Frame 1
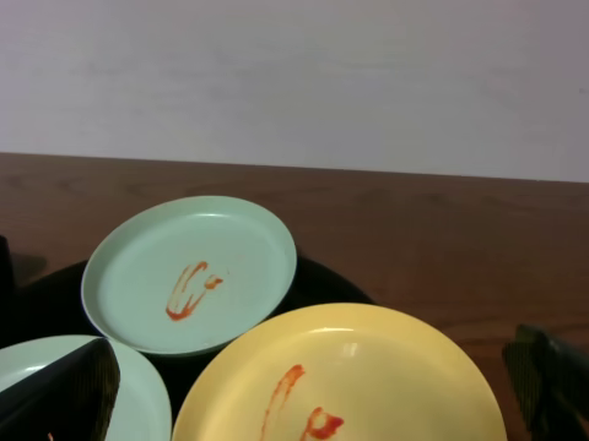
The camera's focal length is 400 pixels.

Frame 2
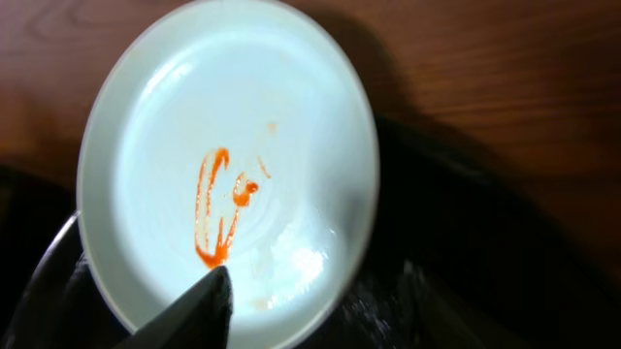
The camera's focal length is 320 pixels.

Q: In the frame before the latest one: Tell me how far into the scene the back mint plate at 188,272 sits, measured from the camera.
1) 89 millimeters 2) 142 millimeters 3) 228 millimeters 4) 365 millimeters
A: 4
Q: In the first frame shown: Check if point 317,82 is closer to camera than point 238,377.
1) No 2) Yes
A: 1
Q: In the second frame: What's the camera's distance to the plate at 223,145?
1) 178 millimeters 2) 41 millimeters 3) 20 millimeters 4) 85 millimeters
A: 1
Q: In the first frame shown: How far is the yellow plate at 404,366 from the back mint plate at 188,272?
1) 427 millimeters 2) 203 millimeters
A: 2
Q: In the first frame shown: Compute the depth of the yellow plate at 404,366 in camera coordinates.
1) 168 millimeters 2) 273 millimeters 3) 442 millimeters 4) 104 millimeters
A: 2
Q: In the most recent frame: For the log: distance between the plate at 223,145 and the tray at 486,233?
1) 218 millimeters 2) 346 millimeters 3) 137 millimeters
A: 3
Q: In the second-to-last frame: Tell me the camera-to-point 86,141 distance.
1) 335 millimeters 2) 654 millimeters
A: 2
